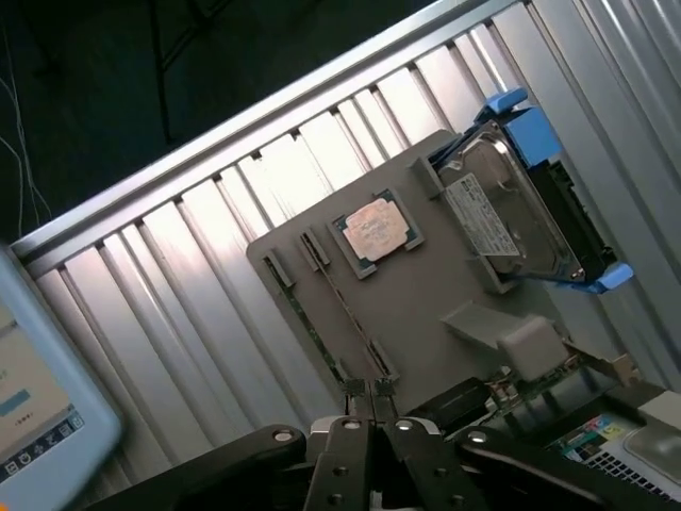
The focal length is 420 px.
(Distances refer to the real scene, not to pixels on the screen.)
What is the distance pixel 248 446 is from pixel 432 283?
28.8 cm

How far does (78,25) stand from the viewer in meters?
1.158

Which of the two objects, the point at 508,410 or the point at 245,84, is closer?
the point at 508,410

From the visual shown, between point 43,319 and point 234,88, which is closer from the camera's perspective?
point 43,319

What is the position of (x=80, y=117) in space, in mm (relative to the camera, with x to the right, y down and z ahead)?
(-718, -397, 1150)

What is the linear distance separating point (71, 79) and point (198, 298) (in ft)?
3.732

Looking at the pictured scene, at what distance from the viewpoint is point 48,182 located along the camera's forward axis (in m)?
1.150

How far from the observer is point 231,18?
1148 mm

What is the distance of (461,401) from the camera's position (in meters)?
0.307

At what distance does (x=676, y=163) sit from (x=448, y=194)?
8.83 inches

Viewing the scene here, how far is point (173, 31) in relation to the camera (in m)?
1.132

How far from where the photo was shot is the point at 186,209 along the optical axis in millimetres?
372

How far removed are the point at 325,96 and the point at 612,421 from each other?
0.364 metres

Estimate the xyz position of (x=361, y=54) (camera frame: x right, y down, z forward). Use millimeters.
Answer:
(19, -182, 369)

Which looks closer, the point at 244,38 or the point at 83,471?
the point at 83,471

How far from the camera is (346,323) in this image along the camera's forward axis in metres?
0.362

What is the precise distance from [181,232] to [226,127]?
0.330 feet

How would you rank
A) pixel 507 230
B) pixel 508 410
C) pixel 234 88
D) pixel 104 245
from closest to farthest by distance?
pixel 507 230 → pixel 508 410 → pixel 104 245 → pixel 234 88

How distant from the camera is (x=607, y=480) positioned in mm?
81

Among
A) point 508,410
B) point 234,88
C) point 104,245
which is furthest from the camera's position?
point 234,88

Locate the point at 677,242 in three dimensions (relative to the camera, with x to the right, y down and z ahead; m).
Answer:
(0.304, -0.017, 0.373)

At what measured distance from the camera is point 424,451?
3.63 inches

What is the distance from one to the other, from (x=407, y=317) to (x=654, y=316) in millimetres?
226
